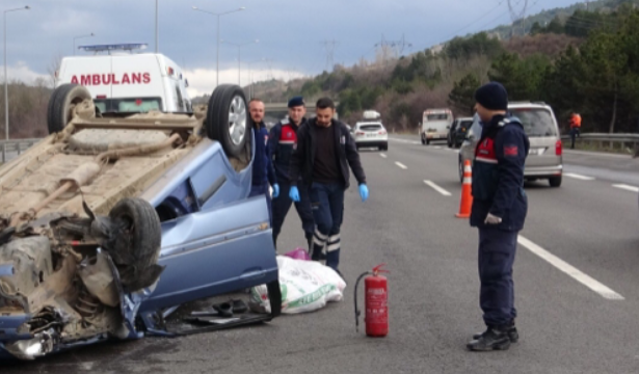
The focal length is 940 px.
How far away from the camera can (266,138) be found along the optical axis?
9.80m

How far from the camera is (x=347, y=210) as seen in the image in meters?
16.6

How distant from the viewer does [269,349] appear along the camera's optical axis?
6.53 m

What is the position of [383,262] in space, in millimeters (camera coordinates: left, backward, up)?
(-723, -10586, -845)

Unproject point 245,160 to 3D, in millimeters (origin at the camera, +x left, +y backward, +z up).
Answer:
(687, -8742, 247)

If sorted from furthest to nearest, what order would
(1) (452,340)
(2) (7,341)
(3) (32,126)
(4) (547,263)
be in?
1. (3) (32,126)
2. (4) (547,263)
3. (1) (452,340)
4. (2) (7,341)

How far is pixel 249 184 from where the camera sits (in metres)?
8.83

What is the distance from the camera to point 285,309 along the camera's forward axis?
768 centimetres

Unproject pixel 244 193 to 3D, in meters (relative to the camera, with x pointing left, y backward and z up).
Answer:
(0.69, -8.61, -0.06)

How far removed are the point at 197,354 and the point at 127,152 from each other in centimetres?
208

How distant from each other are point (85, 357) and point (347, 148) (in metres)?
3.70

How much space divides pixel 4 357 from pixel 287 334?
211 centimetres

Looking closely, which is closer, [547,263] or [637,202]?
[547,263]

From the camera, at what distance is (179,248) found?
6406 mm

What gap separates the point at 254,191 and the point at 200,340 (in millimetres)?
2693

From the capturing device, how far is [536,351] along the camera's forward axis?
254 inches

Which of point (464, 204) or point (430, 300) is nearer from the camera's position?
point (430, 300)

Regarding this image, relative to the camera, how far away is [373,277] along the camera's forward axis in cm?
696

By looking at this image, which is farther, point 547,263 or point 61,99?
point 547,263

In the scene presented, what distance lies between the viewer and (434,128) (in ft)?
192

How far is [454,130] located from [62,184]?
4372 cm

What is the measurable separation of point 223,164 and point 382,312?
2015mm

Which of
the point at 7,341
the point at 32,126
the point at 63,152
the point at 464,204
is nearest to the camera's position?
the point at 7,341
